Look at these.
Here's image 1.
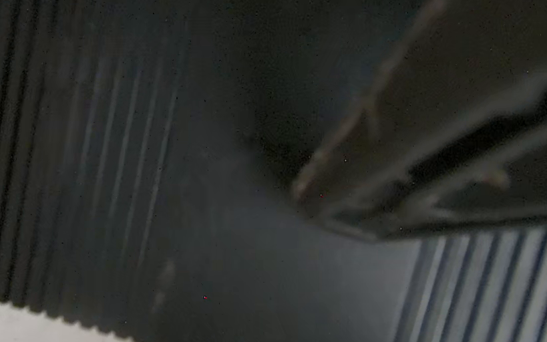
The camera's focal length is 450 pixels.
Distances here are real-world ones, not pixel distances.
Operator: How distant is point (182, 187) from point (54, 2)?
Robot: 1.3 inches
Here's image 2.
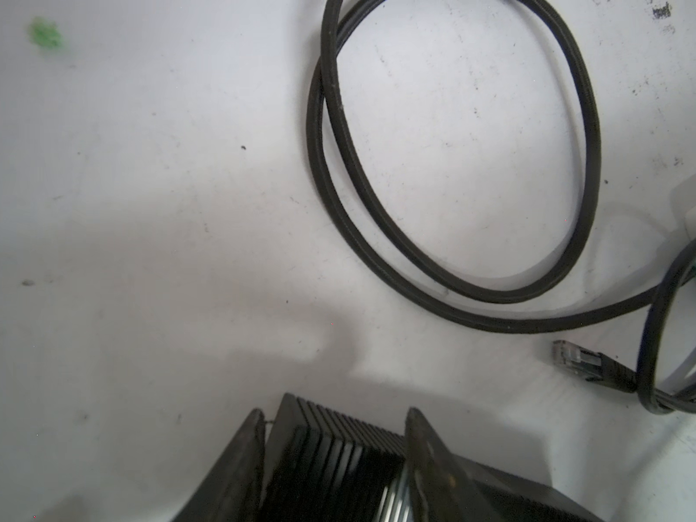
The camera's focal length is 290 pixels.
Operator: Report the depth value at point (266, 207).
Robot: 4.6 inches
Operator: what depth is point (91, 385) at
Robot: 3.6 inches
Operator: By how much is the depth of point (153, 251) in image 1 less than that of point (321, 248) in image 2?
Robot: 2.2 inches
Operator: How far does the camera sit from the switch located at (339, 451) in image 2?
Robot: 3.5 inches
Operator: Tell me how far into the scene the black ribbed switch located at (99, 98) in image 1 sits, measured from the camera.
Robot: 2.6 inches
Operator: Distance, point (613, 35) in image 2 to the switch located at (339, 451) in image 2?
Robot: 11.7 inches
